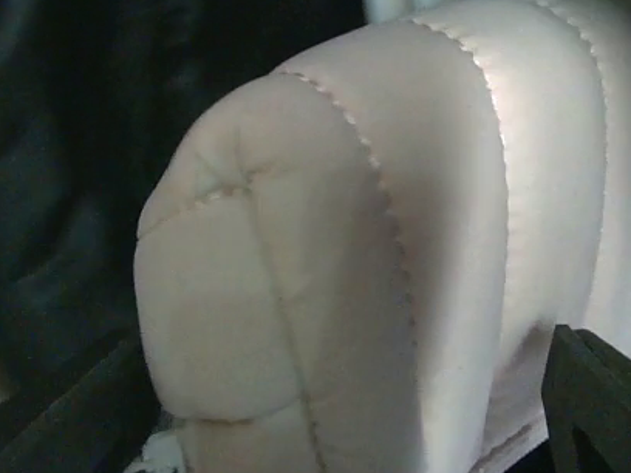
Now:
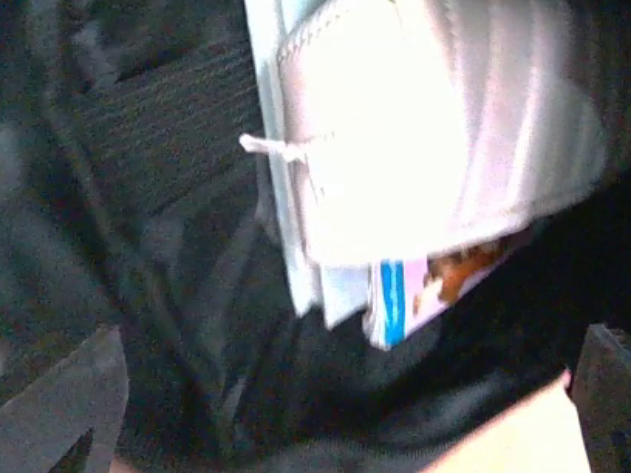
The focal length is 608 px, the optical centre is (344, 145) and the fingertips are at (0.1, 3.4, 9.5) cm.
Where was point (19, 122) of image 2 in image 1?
[103, 201]
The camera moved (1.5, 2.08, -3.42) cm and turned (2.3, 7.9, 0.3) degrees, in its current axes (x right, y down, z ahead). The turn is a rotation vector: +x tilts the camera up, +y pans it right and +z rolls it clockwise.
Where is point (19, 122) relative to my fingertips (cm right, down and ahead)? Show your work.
Match in image 1: (103, 201)
Lens distortion: small
With the camera's turn undone = (103, 201) rotated by (-2.3, -7.9, -0.3) degrees = (-1, 232)
Shift in y = 232 - 122 = 110 px
Pixels from centre = 232 - 145 = 87 px
Depth = (focal length * move down - pixels from centre * move ahead) / shift = (608 * 2.08 - 87 * (-3.42)) / 110 = (1264.64 - (-297.54)) / 110 = 1562.18 / 110 = 14.2 cm
Right of the camera = (x - centre x) * depth / focal length = (19 - 344) * 14.2 / 608 = -7.6 cm
Down from the camera = (y - centre y) * depth / focal length = (122 - 145) * 14.2 / 608 = -0.5 cm
From the fingertips = (right, down, depth) - fingertips = (-7.6, -0.5, 14.2) - (0.1, 3.4, 9.5) = (-7.7, -3.9, 4.7) cm
Would closing now pinch that exact spot? no
